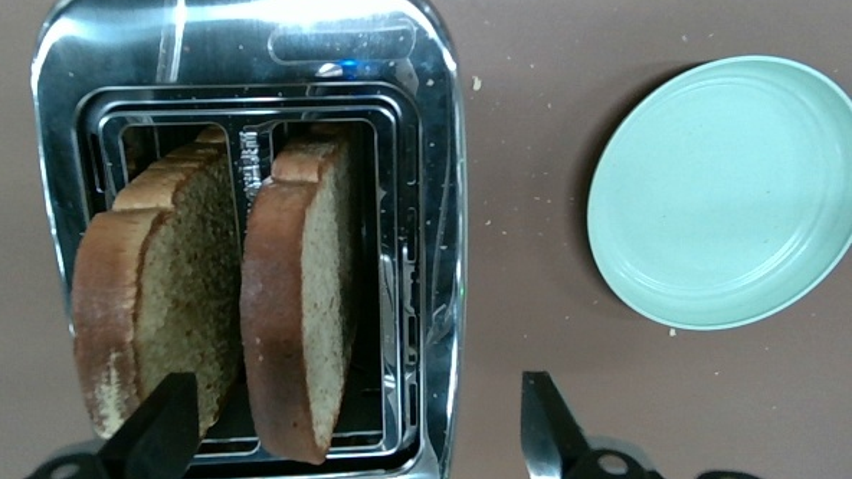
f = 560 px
- Which half of the photo should I crop off to remove the toaster, right or left?
A) left
B) right
- A)
- If a curtain were drawn across the photo starting from the right edge, would the toaster be hidden before the centre is?
A) yes
B) no
- B)
- Of two statements, 'the pale green plate @ (718, 215) is left of the centre' and 'the pale green plate @ (718, 215) is right of the centre', which is false, the second or the first?
A) the second
B) the first
- B)
